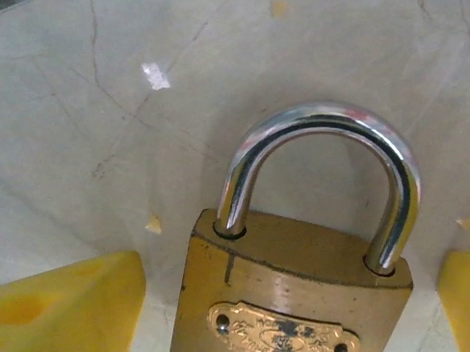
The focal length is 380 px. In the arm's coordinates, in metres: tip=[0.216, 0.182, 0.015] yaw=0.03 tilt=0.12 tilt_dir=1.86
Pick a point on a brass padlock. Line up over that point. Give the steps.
Brass padlock: at (287, 289)
Spot straight below the gripper: (294, 272)
Gap right in the picture ≈ -0.001 m
Gap up in the picture ≈ 0.008 m, ignoring height (the point only appears below the landing spot because of the viewpoint)
Picture right, in the arm's axes = (cos(yaw), sin(yaw)) = (cos(0.03), sin(0.03)) = (1.000, 0.030)
Picture up, in the arm's axes = (-sin(yaw), cos(yaw)) = (-0.030, 1.000)
Move = gap right × picture right + gap up × picture up = -0.001 × (1.000, 0.030) + 0.008 × (-0.030, 1.000) = (-0.001, 0.008) m
Goal = tip + move = (0.216, 0.182) + (-0.001, 0.008) = (0.215, 0.190) m
Distance to move = √((-0.001)² + 0.008²) = 0.008 m
Lined up before the move (within 0.02 m)? 0.008 < 0.02, so yes
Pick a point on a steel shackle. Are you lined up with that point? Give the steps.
Steel shackle: at (347, 120)
Spot straight below the gripper: (294, 272)
Gap right in the picture ≈ 0.010 m
Gap up in the picture ≈ 0.042 m
Picture right, in the arm's axes = (cos(yaw), sin(yaw)) = (cos(0.03), sin(0.03)) = (1.000, 0.030)
Picture up, in the arm's axes = (-sin(yaw), cos(yaw)) = (-0.030, 1.000)
Move = gap right × picture right + gap up × picture up = 0.010 × (1.000, 0.030) + 0.042 × (-0.030, 1.000) = (0.009, 0.042) m
Goal = tip + move = (0.216, 0.182) + (0.009, 0.042) = (0.225, 0.224) m
Distance to move = √(0.009² + 0.042²) = 0.043 m
Lined up (within 0.02 m)? 0.043 ≥ 0.02, so no
